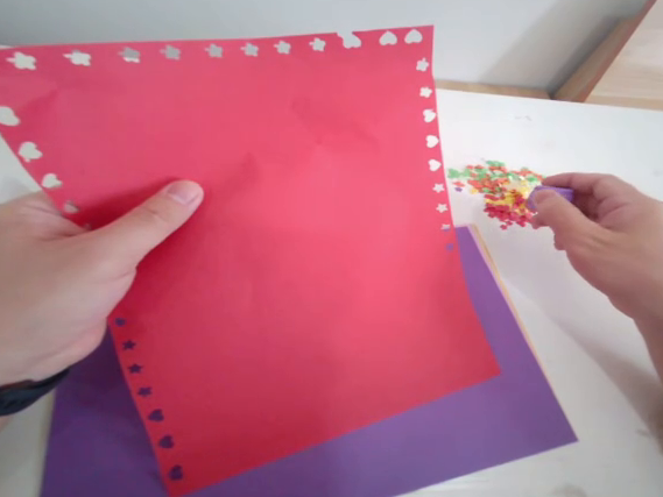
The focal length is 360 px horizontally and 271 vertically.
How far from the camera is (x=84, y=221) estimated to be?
193 mm

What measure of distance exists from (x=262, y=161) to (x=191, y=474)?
0.23 meters

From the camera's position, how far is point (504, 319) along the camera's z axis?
271mm

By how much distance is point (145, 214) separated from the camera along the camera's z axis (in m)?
0.18

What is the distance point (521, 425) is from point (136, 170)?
0.30 metres

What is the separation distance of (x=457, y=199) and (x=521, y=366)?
7.49 inches

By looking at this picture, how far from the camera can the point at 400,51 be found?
0.605ft

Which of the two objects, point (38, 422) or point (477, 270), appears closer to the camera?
point (38, 422)

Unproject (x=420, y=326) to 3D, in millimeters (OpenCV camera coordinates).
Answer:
(60, 67, 239)

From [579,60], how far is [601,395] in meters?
0.97

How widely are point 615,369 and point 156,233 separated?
0.33m

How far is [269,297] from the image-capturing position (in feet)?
0.72

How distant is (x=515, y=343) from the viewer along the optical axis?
0.857 feet

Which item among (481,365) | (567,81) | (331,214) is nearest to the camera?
(331,214)

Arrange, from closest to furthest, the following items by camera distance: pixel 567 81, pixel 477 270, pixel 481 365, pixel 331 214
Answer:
pixel 331 214 → pixel 481 365 → pixel 477 270 → pixel 567 81

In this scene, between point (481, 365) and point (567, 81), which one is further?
point (567, 81)

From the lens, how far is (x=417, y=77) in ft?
0.64

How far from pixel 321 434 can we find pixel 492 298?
0.17 meters

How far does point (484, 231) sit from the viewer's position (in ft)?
1.02

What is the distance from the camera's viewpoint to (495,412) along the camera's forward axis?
9.29 inches

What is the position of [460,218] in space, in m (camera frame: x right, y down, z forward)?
(0.118, -0.037, 0.317)

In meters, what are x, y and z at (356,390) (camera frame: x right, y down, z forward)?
(0.017, 0.114, 0.231)
